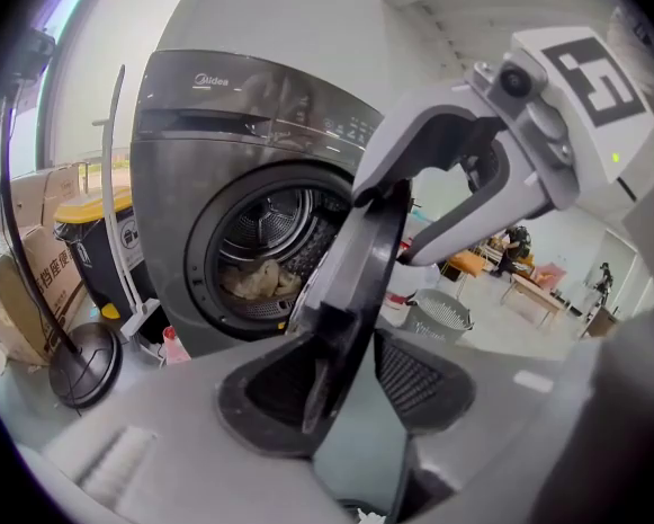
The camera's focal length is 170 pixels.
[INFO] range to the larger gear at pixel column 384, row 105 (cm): not visible
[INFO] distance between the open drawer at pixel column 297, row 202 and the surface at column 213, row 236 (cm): not in this picture
